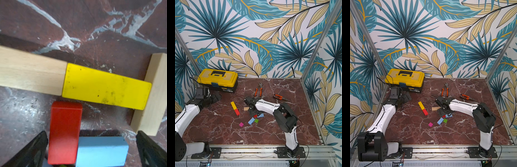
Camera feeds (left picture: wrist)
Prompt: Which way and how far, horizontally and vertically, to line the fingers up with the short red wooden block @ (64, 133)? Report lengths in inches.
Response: left by 1.1 inches and up by 0.1 inches

